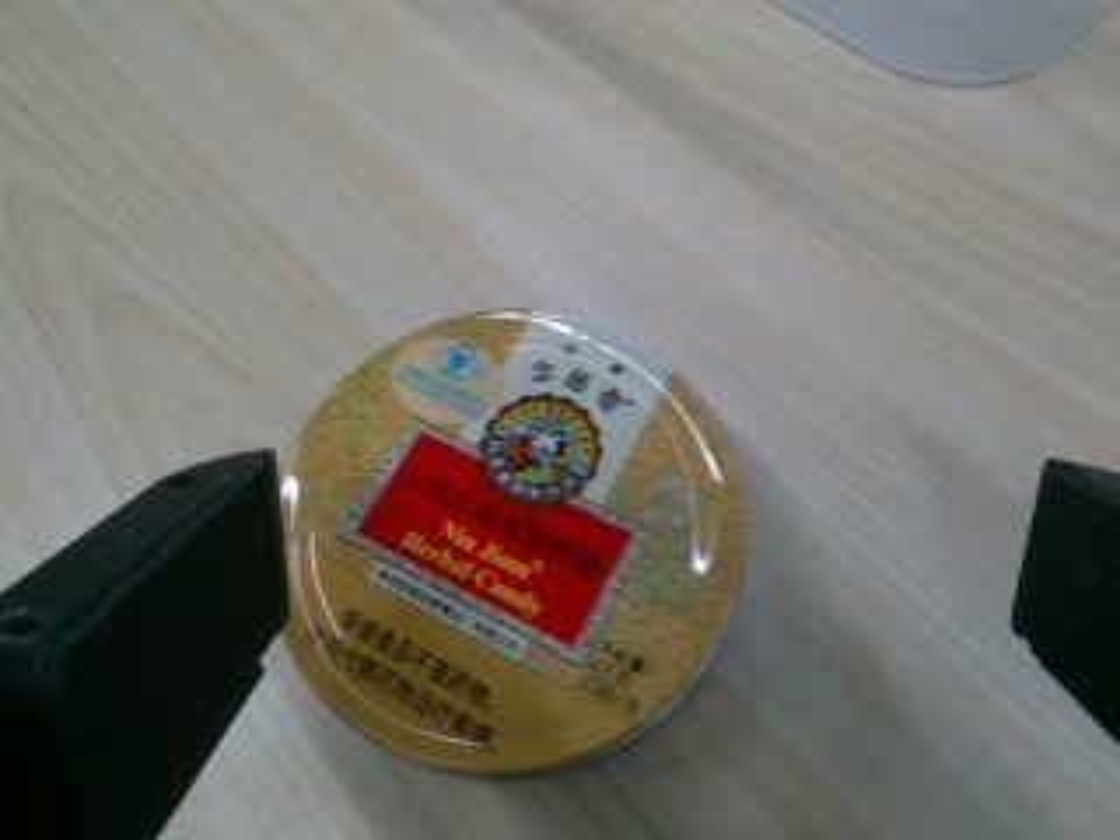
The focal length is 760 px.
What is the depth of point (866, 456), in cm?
13.5
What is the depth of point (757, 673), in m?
0.12
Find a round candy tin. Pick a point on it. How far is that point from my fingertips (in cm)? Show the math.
Where the fingertips would meet: at (632, 463), depth ≈ 11.2 cm
Round candy tin: at (516, 495), depth ≈ 11.2 cm
Forward = object depth - fingertip depth = 11.2 - 11.2 = 0.0 cm
Right of the fingertips ≈ -1.7 cm
Down from the fingertips ≈ 0.5 cm
Straight-line distance = sqrt(forward^2 + right^2 + down^2) = sqrt(0.0^2 + (-1.7)^2 + 0.5^2) = 1.8 cm
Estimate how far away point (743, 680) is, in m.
0.12
